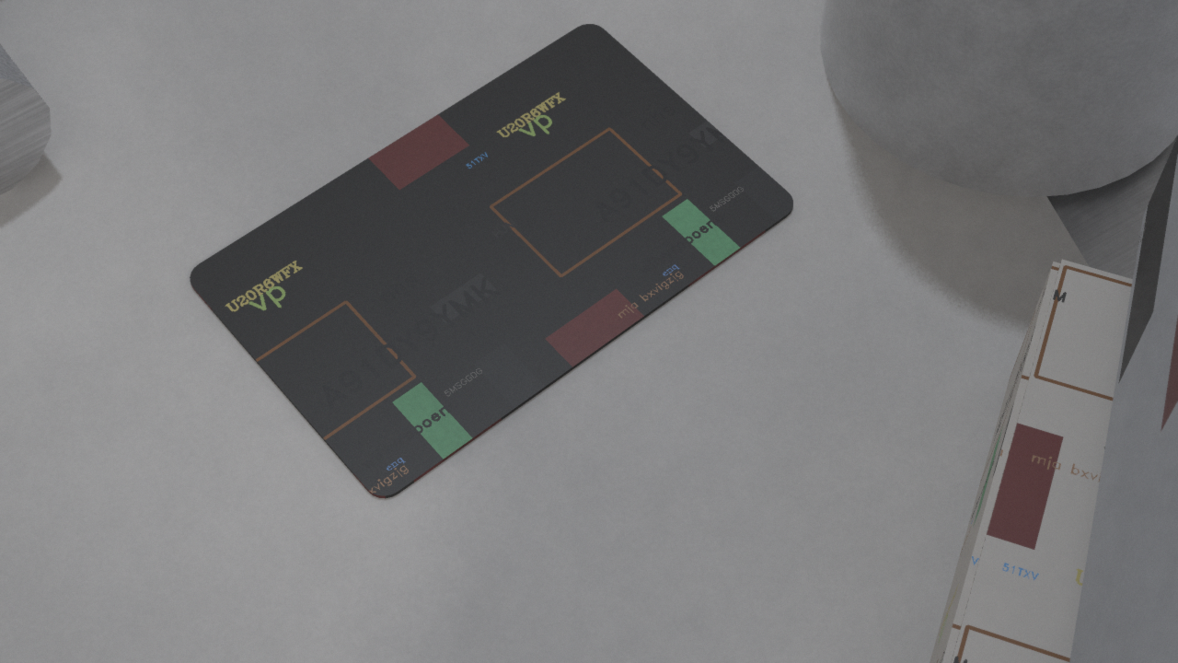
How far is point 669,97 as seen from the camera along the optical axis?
11.84 inches

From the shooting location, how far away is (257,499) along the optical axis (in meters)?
0.26

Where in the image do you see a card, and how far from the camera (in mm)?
(487, 254), 283 mm

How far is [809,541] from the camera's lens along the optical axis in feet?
0.84

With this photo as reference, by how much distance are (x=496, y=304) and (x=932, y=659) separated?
0.289ft

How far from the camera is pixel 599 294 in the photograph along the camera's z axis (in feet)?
0.91

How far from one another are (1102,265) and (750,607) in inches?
3.38

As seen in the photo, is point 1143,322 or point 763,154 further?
point 763,154

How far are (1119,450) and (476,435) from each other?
97mm

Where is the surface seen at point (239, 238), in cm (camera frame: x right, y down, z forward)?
(-5.7, -1.5, 28.5)

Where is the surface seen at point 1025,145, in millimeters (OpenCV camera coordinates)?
(70, -30, 279)

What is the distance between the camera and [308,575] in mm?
253

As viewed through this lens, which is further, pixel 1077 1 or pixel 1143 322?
pixel 1077 1

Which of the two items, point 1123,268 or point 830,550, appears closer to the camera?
point 830,550

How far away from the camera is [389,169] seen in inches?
11.52

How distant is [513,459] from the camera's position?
26.3cm

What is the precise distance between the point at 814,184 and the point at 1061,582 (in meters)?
0.10

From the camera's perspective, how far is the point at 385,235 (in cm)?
28.5
